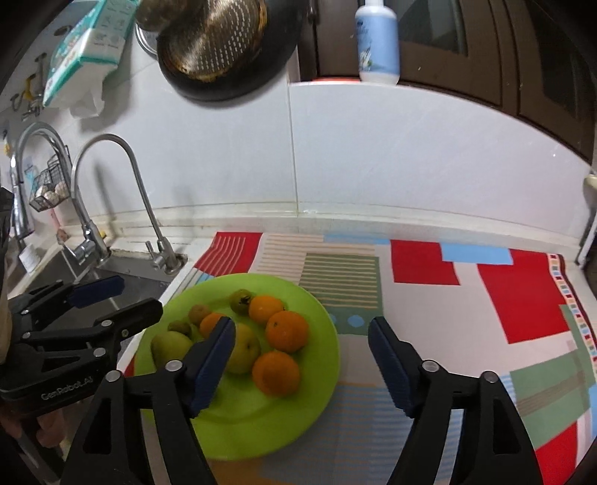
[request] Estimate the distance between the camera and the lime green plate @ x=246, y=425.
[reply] I'd say 15.1 cm.
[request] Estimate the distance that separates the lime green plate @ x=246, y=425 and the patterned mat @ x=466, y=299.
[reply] Approximately 30.1 cm.
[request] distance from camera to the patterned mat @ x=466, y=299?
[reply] That's 25.3 cm.
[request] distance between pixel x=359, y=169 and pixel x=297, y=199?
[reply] About 11.0 cm.
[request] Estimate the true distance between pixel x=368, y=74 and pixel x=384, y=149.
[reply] Approximately 11.6 cm.
